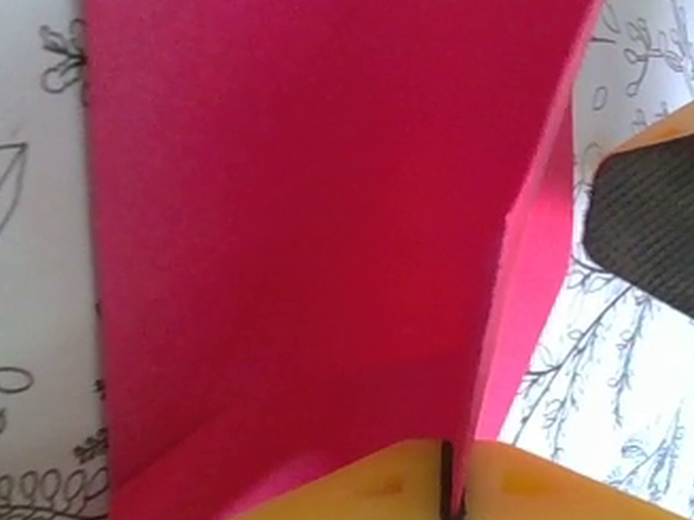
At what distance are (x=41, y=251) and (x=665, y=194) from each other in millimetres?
81

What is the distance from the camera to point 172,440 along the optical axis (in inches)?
3.79

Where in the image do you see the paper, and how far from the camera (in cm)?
(323,49), 9.5 cm

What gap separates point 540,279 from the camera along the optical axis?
0.478 feet

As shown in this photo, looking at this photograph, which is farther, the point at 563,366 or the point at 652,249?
the point at 563,366

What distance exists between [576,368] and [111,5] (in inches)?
4.81

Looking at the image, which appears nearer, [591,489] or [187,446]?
[591,489]

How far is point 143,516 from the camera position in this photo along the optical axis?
0.310 feet

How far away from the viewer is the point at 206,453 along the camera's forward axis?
9.8 cm

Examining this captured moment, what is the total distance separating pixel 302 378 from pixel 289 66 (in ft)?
0.12

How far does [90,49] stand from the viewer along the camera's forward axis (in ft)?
0.27

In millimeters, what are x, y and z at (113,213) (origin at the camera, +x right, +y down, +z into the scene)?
(-24, -5, 87)

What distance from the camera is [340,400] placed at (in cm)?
10.6

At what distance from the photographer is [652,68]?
182mm

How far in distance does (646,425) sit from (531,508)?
5.59 inches

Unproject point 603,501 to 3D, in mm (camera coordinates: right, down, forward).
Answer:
(23, 22, 75)

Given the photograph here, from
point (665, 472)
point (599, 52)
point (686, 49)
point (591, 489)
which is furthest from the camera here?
point (665, 472)

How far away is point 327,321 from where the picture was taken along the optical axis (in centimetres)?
10.4
